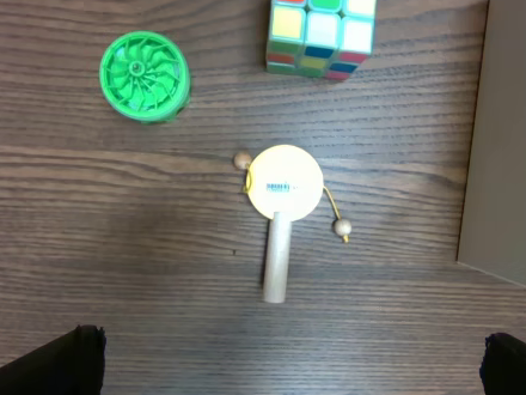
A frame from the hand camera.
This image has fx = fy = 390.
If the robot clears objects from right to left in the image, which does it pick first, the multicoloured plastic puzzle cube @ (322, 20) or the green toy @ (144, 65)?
The multicoloured plastic puzzle cube
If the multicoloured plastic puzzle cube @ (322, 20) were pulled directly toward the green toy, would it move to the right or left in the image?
Left
